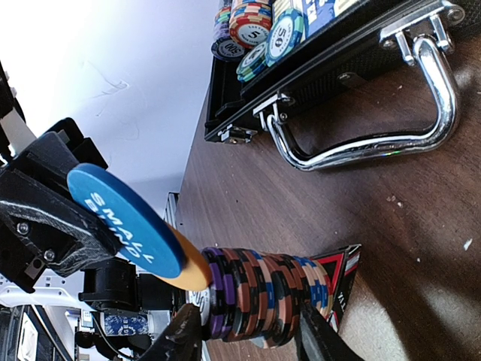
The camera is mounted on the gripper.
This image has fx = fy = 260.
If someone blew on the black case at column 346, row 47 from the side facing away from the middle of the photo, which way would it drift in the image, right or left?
Left.
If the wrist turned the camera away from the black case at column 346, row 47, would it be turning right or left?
Left.
